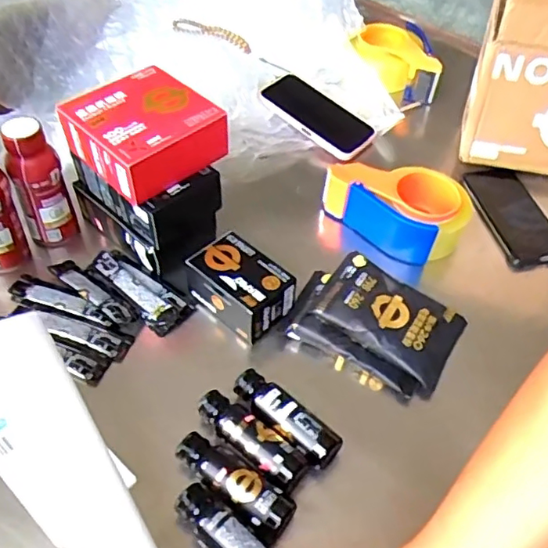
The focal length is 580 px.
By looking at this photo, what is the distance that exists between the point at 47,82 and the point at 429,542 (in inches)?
33.68

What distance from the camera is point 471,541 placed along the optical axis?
33.2cm

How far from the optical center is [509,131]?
0.738 metres

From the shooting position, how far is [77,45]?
95.8 centimetres

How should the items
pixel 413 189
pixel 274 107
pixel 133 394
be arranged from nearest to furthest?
pixel 133 394 < pixel 413 189 < pixel 274 107

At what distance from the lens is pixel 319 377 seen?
586mm

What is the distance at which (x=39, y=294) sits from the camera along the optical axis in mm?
638

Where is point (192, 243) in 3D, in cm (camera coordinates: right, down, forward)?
(-8.8, -3.3, 63.3)

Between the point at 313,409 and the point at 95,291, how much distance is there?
10.41 inches

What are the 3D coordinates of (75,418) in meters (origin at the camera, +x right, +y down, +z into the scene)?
(-0.164, 0.119, 0.479)

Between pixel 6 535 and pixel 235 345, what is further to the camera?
pixel 235 345

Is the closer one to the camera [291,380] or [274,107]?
[291,380]

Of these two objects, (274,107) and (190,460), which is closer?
(190,460)

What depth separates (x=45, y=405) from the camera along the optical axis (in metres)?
0.498

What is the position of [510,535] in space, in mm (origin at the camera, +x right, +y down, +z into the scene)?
(133, 148, 327)

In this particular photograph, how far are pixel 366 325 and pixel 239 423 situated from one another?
0.532 feet

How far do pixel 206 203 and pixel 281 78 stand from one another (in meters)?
0.345

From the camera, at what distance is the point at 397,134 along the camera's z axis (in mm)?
902

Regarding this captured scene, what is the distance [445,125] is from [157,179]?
53.7 centimetres

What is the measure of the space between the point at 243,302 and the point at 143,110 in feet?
0.712

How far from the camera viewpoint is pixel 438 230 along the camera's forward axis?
2.059ft

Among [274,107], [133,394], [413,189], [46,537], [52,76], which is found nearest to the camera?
[46,537]

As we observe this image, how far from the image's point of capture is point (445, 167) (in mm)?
916
